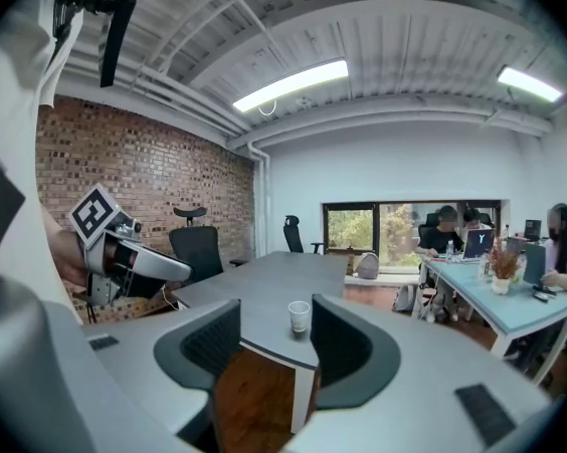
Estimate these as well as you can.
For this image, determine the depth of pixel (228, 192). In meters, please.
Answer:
2.4 metres
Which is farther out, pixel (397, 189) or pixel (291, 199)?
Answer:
pixel (291, 199)
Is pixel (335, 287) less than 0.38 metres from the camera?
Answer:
no
